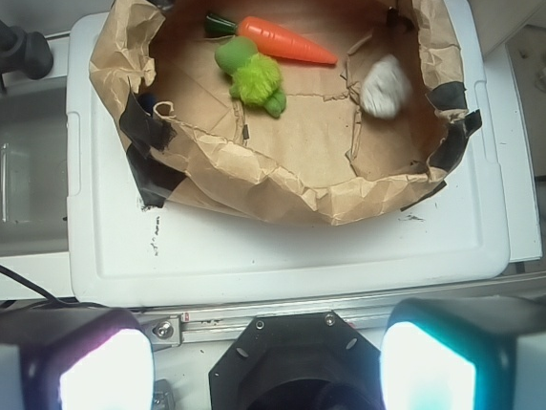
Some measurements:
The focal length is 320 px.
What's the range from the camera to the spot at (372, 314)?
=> 29.1 centimeters
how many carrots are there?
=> There is one carrot.
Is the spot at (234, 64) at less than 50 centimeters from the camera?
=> yes
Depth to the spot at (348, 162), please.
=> 30.3 centimeters
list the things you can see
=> A toy carrot, a fuzzy green toy, a crumpled white item, a brown paper bag with black tape, a white plastic surface and two glowing gripper fingers.
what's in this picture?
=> A gripper's view down onto an open brown paper bag holding a few small items, sitting on a white plastic surface.
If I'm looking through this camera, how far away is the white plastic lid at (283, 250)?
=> 29.2 centimeters
